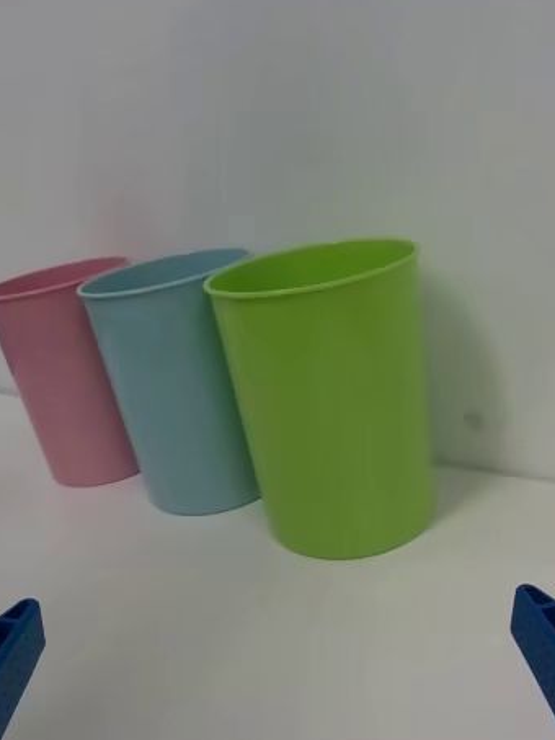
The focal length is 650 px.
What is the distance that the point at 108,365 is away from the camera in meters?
0.582

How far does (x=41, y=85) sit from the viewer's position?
74.8 centimetres

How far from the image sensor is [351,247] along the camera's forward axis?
1.844 feet

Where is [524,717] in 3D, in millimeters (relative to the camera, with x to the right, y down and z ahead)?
(138, 193, 338)

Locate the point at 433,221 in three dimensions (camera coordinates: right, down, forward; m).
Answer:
(0.127, -0.120, 0.536)

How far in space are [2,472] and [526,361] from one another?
62.2 centimetres

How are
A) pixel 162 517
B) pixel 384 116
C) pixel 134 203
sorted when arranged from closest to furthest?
pixel 384 116 < pixel 162 517 < pixel 134 203

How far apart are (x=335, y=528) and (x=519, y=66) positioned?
0.355 metres

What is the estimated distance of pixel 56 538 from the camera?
61.9 centimetres

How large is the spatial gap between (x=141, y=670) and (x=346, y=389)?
9.55 inches

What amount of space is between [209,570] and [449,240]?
33.7cm

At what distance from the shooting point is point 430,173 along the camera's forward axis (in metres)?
0.523

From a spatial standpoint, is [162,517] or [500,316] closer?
[500,316]

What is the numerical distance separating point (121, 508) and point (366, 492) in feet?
0.938

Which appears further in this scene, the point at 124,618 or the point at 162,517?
the point at 162,517

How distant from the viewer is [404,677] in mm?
381

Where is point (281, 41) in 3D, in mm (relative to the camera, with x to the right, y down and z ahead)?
(3, -271, 556)

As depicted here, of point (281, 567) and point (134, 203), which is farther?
point (134, 203)

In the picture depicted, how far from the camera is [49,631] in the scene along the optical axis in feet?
1.589

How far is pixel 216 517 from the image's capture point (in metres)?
0.609

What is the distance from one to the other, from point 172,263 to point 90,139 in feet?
0.600

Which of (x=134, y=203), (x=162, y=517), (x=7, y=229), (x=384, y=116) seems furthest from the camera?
(x=7, y=229)

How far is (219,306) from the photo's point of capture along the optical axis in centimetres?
47.2
